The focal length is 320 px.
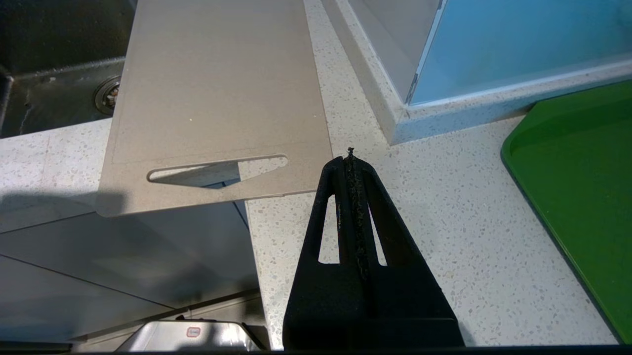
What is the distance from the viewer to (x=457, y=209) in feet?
1.07

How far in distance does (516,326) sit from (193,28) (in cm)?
52.7

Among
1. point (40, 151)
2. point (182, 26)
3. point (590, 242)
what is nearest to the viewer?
point (590, 242)

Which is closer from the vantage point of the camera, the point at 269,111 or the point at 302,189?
the point at 302,189

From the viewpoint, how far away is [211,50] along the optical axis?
1.437 ft

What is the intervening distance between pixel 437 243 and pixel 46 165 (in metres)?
0.43

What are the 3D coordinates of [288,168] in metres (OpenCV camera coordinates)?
(-0.034, -0.012, 0.353)

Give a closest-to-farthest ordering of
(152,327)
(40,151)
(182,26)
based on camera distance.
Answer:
(40,151), (182,26), (152,327)

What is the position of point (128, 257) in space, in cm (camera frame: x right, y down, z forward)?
(-29.9, 12.4, 49.6)

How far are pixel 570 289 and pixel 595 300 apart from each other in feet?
0.07

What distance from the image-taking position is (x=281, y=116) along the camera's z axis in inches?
15.35

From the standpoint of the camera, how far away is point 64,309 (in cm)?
65.5

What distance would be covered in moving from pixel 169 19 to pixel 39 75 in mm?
455

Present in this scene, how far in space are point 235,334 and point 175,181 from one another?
613mm

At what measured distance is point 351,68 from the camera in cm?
43.4

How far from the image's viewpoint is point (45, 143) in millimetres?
369

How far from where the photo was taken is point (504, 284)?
0.29 metres

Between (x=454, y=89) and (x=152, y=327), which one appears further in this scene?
(x=152, y=327)

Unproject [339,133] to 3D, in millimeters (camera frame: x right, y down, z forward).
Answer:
(25, -55, 381)

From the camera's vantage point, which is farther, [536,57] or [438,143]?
[438,143]

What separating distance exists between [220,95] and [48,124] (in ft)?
1.53

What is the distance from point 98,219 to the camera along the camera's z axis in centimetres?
37.5

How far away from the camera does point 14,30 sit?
2.012 feet
